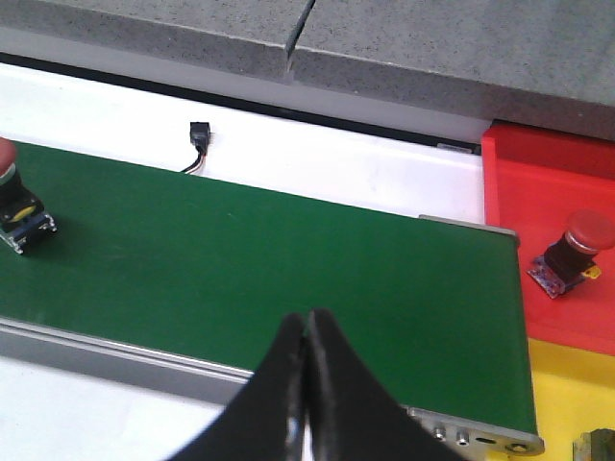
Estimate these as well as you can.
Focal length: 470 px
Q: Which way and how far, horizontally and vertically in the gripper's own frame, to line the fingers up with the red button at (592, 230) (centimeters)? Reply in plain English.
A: The alignment correction needed for the red button at (592, 230) in the gripper's own frame is 21.6 cm right and 6.5 cm down.
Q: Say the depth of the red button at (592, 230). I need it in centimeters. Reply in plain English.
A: The red button at (592, 230) sits 36.7 cm from the camera.
